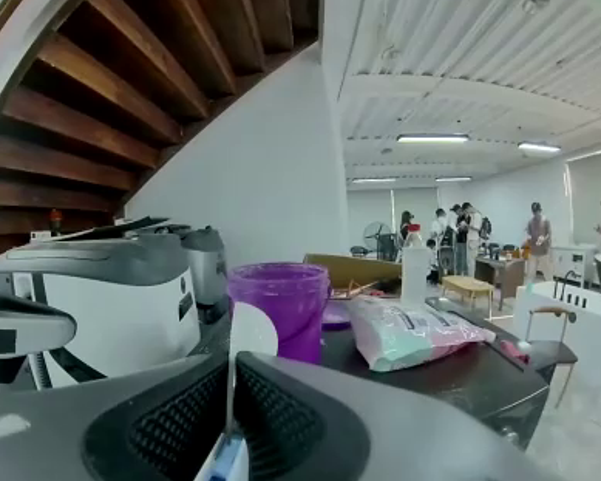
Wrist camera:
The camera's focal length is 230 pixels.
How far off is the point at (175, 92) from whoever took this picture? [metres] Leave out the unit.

1.07

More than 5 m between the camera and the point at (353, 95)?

nope

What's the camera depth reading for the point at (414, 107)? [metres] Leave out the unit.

2.83

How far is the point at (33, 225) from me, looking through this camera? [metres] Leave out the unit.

0.89

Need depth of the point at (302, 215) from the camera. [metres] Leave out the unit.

1.70

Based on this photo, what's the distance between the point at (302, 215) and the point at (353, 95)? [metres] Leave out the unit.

1.49

